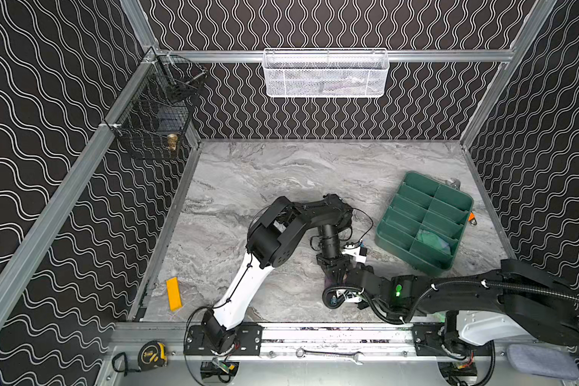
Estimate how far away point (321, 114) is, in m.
1.174
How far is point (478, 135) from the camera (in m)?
1.193
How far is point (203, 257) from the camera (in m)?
0.912
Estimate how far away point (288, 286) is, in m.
0.855
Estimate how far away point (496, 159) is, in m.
1.066
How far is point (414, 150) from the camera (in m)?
1.199
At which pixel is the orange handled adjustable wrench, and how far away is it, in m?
(472, 219), 0.979 m
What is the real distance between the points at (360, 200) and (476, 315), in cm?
51.8
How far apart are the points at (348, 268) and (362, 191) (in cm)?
34.3
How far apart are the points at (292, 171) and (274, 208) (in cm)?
51.4
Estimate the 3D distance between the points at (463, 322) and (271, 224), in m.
0.480
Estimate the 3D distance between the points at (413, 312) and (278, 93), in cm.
71.6
